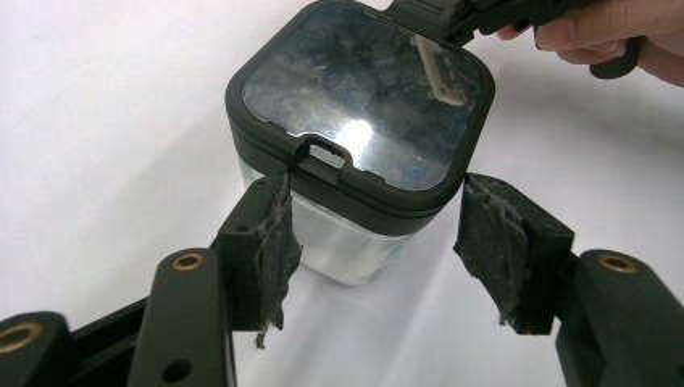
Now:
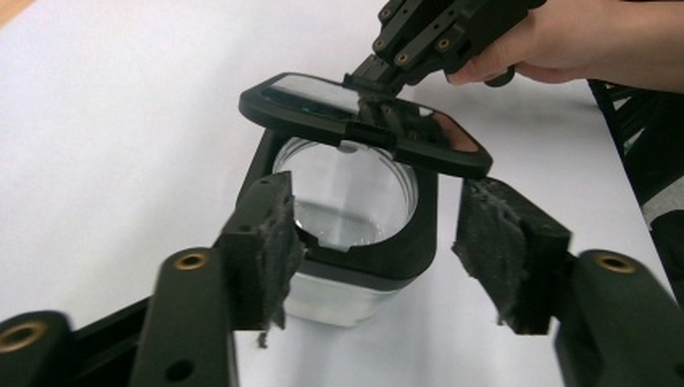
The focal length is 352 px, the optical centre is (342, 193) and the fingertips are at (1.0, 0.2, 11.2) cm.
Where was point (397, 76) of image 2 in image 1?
[469, 15]
